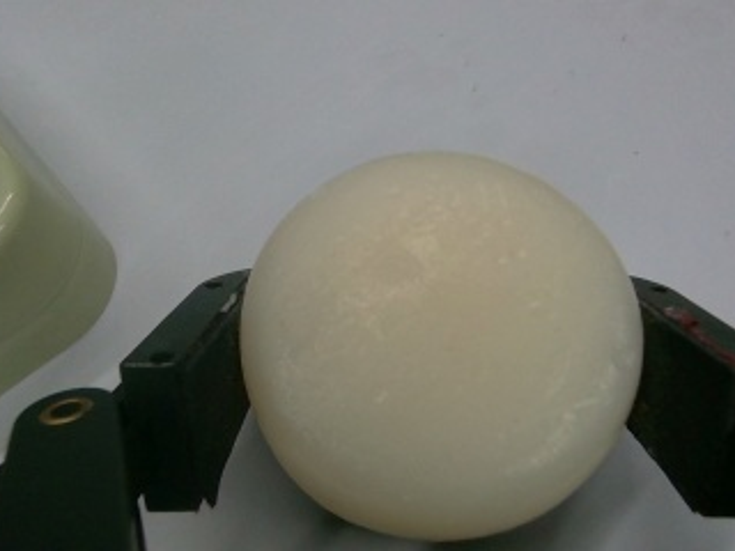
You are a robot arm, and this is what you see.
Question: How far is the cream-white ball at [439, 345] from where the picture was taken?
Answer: 6.8 centimetres

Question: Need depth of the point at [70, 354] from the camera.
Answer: 11.5 centimetres

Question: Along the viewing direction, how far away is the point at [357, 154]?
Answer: 13.9 centimetres

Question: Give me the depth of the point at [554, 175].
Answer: 13.2 centimetres

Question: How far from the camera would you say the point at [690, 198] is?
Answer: 12.7 centimetres

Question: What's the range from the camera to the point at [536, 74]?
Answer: 15.1 centimetres

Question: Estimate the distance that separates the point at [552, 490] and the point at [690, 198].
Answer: 10.0 centimetres

